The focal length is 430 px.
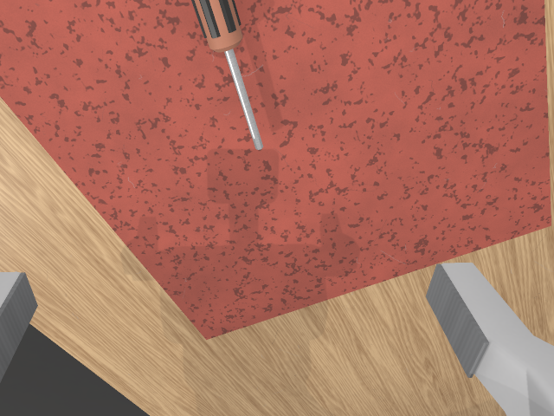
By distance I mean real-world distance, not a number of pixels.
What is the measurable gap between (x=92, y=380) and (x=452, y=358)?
191.0 centimetres

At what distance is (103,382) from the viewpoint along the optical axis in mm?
1975

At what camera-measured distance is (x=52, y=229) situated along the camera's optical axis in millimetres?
345

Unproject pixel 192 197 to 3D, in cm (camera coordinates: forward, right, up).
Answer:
(34.1, -6.8, 0.9)

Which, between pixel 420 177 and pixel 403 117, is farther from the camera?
pixel 420 177

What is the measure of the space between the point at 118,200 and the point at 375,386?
387mm

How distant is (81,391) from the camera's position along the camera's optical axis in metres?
2.002

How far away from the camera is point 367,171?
34.4cm

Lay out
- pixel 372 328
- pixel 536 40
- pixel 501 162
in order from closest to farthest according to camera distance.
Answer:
1. pixel 536 40
2. pixel 501 162
3. pixel 372 328

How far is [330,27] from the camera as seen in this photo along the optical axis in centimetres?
27.5

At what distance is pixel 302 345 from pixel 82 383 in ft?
6.227

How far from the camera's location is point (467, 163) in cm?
34.9

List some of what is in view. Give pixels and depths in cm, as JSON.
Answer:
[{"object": "screwdriver", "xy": [225, 38], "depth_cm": 25.0}]

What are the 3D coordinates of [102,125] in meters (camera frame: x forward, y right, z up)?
(0.296, -0.124, 0.059)

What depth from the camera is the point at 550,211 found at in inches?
15.31

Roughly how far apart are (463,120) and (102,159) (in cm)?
27.0

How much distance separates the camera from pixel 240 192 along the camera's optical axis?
343 mm

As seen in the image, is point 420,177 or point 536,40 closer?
point 536,40
